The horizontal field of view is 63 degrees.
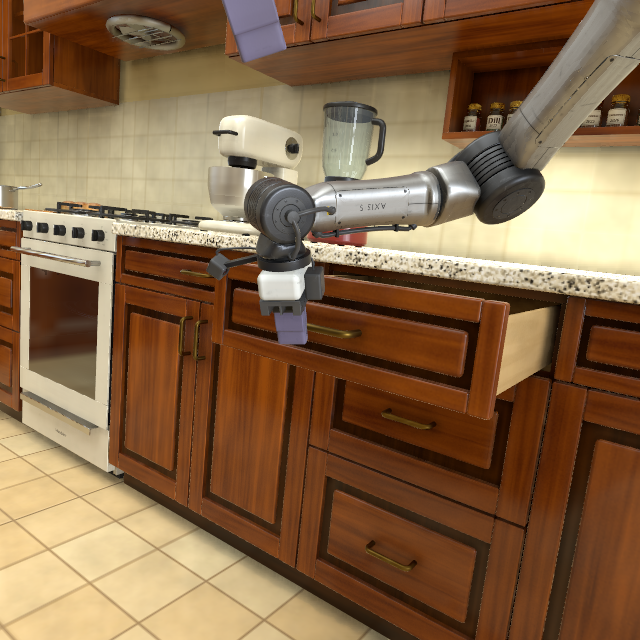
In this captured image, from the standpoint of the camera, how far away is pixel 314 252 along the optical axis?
115.9 centimetres

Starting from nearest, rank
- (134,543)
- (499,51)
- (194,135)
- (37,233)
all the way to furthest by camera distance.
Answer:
1. (499,51)
2. (134,543)
3. (37,233)
4. (194,135)

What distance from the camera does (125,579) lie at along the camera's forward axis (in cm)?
132.3

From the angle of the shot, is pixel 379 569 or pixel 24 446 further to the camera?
pixel 24 446

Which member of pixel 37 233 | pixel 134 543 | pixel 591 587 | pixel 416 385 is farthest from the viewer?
pixel 37 233

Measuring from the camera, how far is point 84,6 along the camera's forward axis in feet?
6.11

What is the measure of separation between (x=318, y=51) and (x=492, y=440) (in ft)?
3.92

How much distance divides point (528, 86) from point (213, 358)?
113.7 centimetres

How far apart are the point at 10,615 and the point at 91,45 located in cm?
218.5

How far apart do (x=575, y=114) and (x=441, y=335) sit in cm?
30.7

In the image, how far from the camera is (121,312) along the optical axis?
1635 millimetres

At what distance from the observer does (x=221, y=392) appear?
1397 millimetres

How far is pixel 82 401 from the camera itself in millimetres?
1801

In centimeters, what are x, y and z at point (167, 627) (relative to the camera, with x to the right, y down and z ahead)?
(-34.3, 69.2, 118.0)

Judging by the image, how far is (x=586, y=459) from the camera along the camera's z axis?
0.89 metres

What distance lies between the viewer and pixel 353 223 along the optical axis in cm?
67.4

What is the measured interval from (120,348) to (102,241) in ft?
1.14

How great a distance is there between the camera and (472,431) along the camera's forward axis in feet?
3.27

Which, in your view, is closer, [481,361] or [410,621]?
[481,361]

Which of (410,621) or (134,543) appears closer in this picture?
(410,621)

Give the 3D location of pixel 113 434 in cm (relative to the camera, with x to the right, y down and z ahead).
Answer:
(-67.3, 37.3, 170.8)

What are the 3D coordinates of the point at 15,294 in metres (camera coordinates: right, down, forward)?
(-1.184, -0.099, 2.038)

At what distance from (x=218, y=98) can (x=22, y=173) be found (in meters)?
1.69
